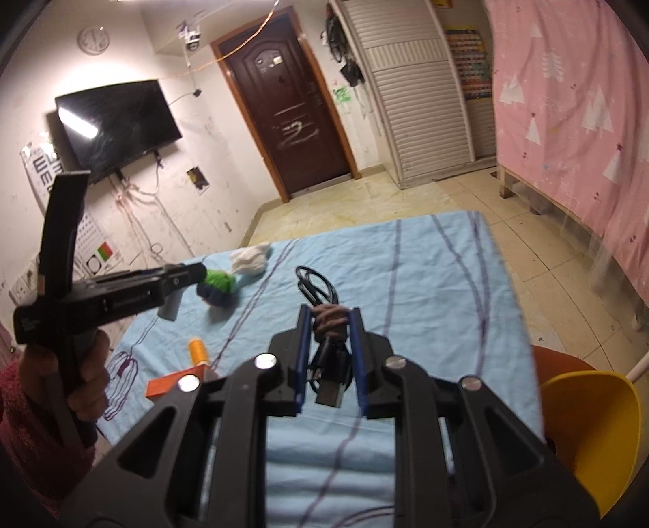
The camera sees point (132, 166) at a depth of 3.4 ft.
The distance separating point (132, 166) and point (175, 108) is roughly 2.8 ft.
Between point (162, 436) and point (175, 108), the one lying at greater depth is point (175, 108).
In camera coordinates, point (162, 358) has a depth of 0.9 ft.
